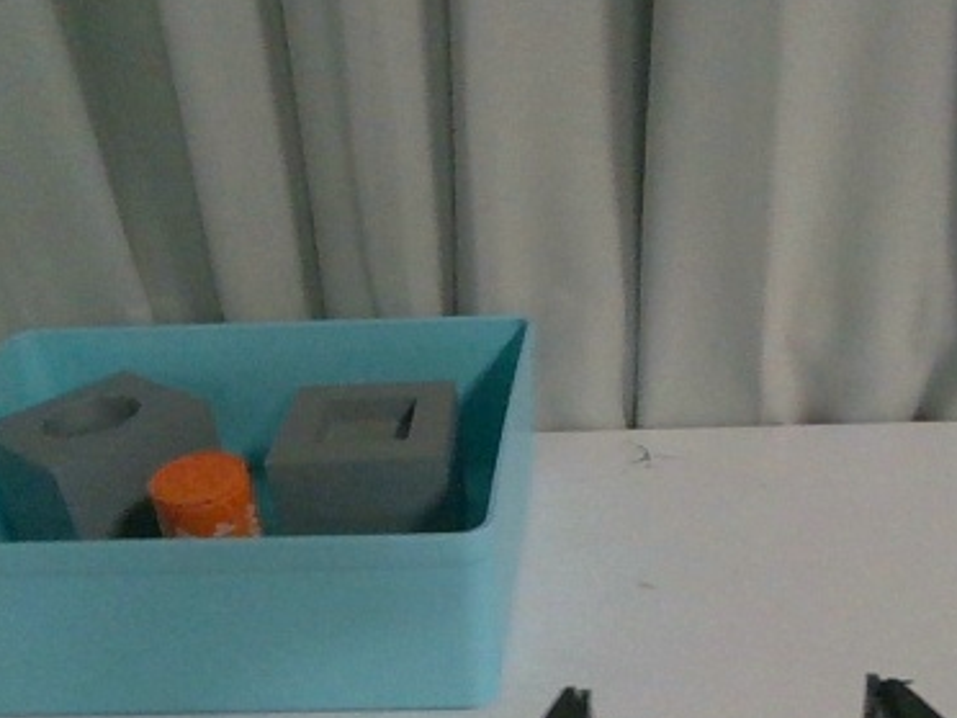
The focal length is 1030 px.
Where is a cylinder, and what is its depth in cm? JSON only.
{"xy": [204, 497], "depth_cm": 48.3}
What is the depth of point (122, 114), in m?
0.60
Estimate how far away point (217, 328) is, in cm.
61.3
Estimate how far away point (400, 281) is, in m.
0.63
